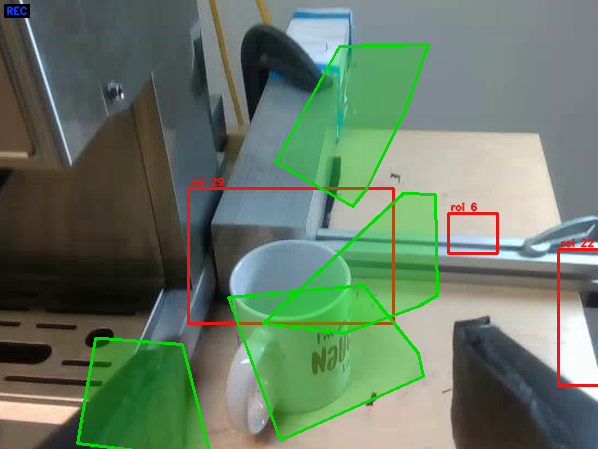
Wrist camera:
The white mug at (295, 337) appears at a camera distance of 0.427 meters.
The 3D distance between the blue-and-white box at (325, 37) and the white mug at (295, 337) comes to 0.480 meters.
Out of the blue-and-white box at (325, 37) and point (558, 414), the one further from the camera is the blue-and-white box at (325, 37).
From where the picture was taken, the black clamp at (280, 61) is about 0.719 meters away.
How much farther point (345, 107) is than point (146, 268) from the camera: 0.284 meters.
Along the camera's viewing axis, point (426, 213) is 0.652 meters out.
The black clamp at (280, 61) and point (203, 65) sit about 0.194 meters from each other.
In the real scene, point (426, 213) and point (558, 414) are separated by 0.574 meters, point to point.
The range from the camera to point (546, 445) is 0.084 meters.
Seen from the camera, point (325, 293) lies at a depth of 0.479 meters.
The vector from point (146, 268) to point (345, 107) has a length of 0.371 meters.
